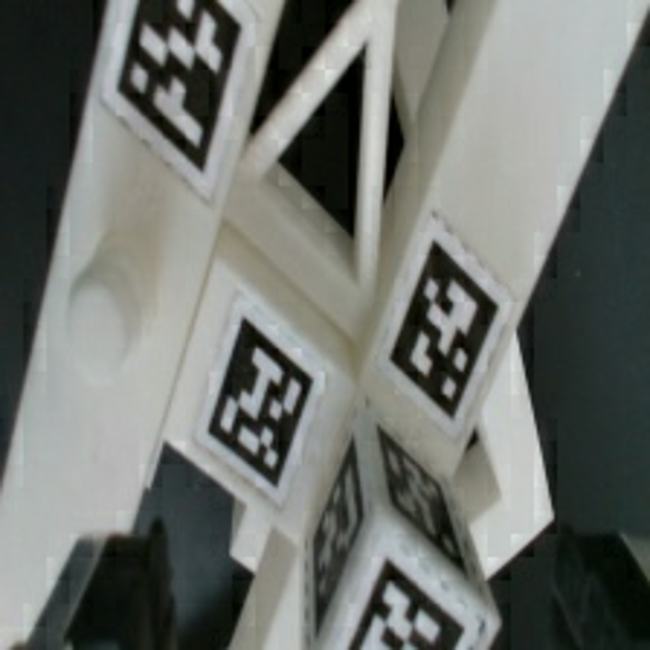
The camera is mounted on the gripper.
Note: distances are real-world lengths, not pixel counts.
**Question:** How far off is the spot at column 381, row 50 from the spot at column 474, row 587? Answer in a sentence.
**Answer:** Measured in 3D, the distance from the spot at column 474, row 587 to the spot at column 381, row 50 is 7.0cm.

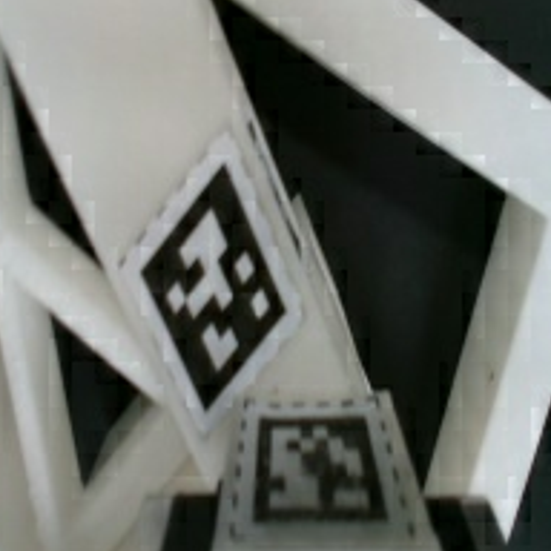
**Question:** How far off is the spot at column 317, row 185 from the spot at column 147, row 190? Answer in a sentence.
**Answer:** Measured in 3D, the distance from the spot at column 147, row 190 to the spot at column 317, row 185 is 10.9cm.

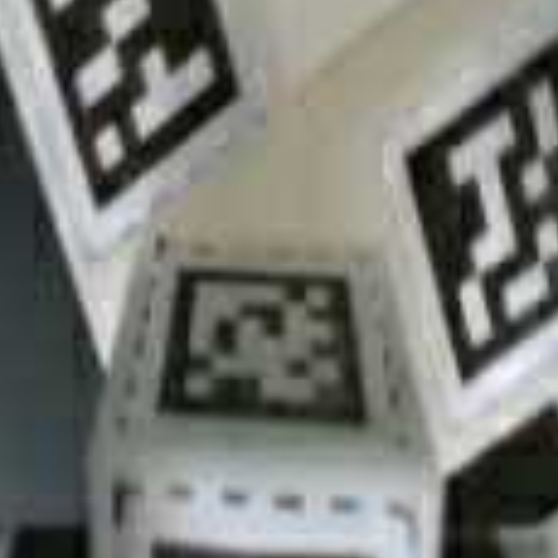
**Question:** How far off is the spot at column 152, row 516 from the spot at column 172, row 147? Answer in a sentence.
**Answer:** Measured in 3D, the distance from the spot at column 172, row 147 to the spot at column 152, row 516 is 3.5cm.

